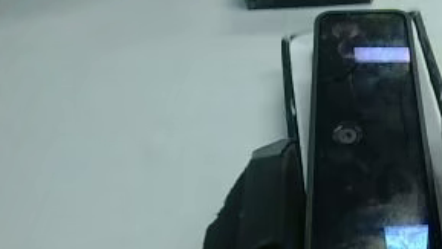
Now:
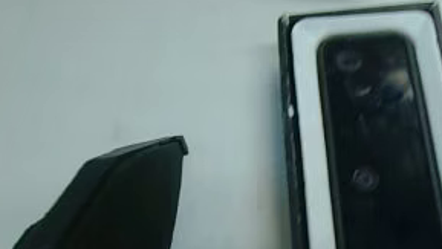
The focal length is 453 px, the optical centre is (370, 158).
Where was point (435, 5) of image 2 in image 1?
[416, 14]
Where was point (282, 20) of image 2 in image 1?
[284, 40]
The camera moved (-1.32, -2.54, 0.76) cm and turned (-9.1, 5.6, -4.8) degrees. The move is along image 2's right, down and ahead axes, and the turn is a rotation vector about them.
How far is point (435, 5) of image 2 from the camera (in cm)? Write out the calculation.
Match in image 1: (416, 14)
Lens distortion: small
Corrected for the turn = (416, 14) rotated by (9.1, -5.6, 4.8) degrees = (389, -66)
Shift in y = -66 − 5 = -71 px
Pixels from centre = -66 − 158 = -224 px
Depth = (focal length × move down − pixels from centre × move ahead) ÷ shift = (453 × (-2.54) − (-224) × 0.76) ÷ (-71) = (-1150.62 − (-170.24)) ÷ (-71) = -980.38 ÷ (-71) = 13.8 cm
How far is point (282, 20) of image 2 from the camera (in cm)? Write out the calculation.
Match in image 1: (284, 40)
Lens distortion: small
Corrected for the turn = (284, 40) rotated by (9.1, -5.6, 4.8) degrees = (245, -54)
Shift in y = -54 − 20 = -74 px
Pixels from centre = -54 − 158 = -212 px
Depth = (focal length × move down − pixels from centre × move ahead) ÷ shift = (453 × (-2.54) − (-212) × 0.76) ÷ (-74) = (-1150.62 − (-161.12)) ÷ (-74) = -989.5 ÷ (-74) = 13.4 cm
